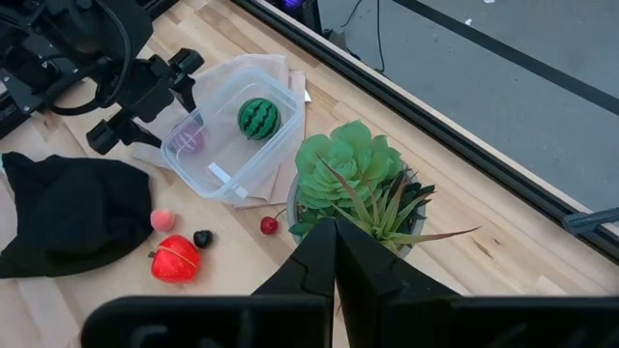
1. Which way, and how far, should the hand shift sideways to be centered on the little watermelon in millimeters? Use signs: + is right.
-80
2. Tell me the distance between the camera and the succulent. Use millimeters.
278
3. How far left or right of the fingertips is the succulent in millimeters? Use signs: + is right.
29
